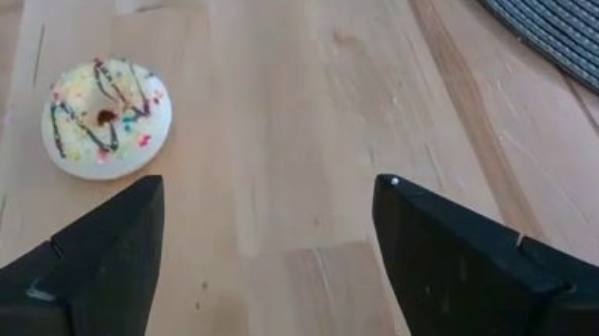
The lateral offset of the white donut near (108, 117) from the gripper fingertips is 5.5 cm to the left.
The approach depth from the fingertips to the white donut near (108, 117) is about 7.3 cm.
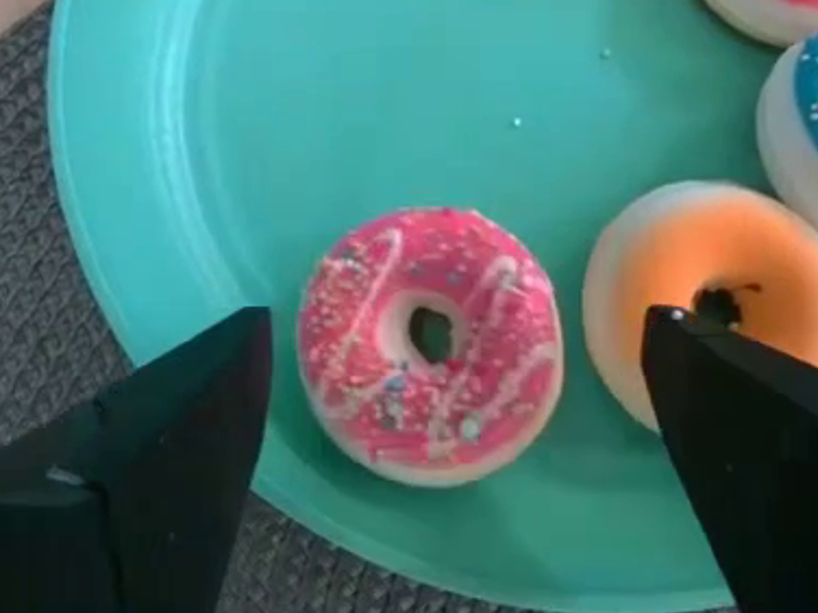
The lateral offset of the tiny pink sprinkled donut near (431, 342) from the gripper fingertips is 0.6 cm to the left.
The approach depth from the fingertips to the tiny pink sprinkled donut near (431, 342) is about 1.3 cm.
